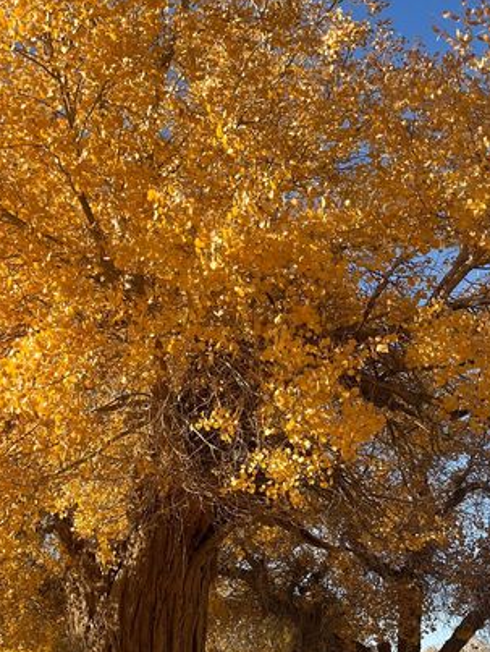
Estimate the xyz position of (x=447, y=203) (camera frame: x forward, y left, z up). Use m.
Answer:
(7.44, -1.51, 0.93)

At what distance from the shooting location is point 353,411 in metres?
6.20

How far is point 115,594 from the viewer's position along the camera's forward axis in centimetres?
803

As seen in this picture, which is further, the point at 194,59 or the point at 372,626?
the point at 372,626

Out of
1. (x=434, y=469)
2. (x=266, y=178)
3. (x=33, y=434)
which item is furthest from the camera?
(x=434, y=469)

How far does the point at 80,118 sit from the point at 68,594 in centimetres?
409

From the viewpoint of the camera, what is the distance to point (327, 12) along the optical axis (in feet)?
29.8

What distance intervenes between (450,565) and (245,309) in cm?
1006

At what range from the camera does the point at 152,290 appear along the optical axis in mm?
6988

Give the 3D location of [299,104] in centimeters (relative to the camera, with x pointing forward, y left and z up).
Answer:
(797, -44, 180)

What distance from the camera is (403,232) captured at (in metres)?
7.22

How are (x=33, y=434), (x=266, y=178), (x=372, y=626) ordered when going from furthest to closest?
1. (x=372, y=626)
2. (x=33, y=434)
3. (x=266, y=178)

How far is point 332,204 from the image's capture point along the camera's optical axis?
22.9ft

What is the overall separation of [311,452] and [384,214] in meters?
1.82

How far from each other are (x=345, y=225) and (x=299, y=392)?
4.05ft

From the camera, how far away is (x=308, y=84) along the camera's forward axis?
26.9 feet

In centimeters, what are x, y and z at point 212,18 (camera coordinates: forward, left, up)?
(808, 27, 255)

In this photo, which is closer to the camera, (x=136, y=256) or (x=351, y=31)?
(x=136, y=256)

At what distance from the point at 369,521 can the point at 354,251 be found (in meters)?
3.25

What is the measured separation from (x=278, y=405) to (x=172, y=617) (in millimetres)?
2968

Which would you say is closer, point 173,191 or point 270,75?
point 173,191

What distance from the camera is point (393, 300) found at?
7580 millimetres

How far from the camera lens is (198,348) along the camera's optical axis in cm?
701
